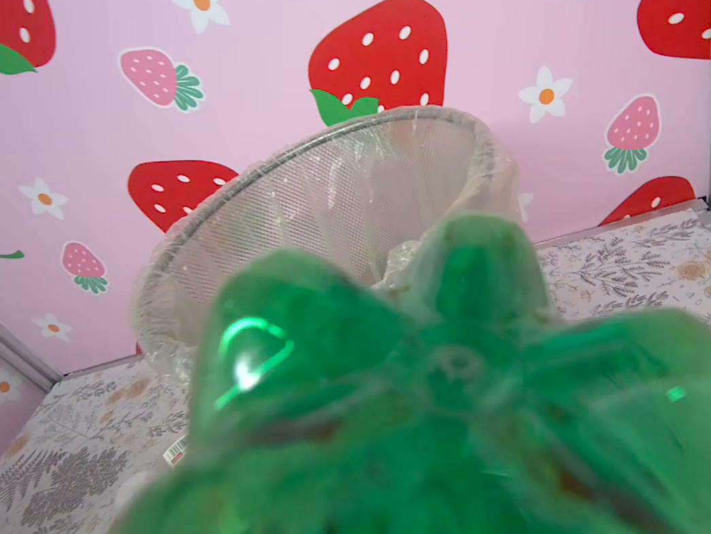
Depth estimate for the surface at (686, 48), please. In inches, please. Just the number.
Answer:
18.8
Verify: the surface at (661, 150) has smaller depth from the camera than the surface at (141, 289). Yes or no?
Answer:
no
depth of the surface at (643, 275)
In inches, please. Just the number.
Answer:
19.7
